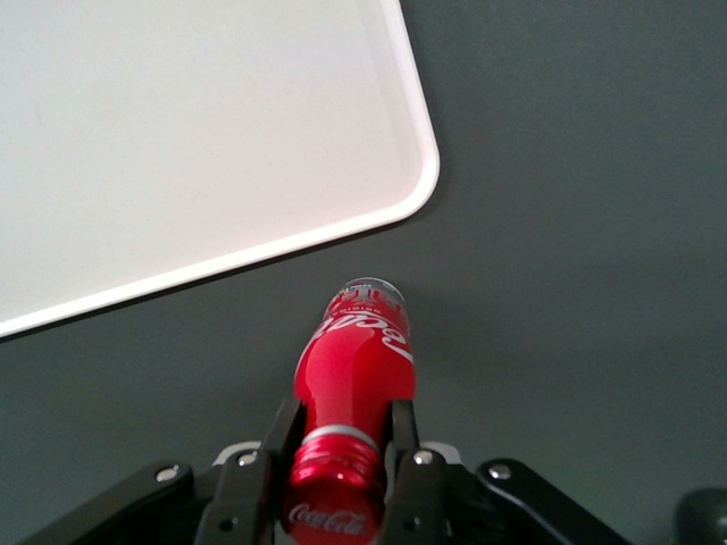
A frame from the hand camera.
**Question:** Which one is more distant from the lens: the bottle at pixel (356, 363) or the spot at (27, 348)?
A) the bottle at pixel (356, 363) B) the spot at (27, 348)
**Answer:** B

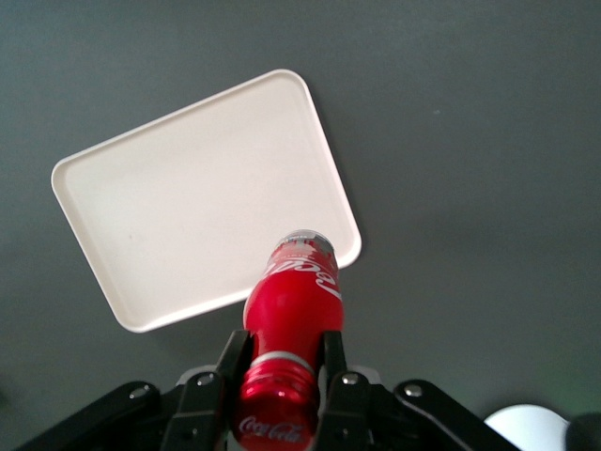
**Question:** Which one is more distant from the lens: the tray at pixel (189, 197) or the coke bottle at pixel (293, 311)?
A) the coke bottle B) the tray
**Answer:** B

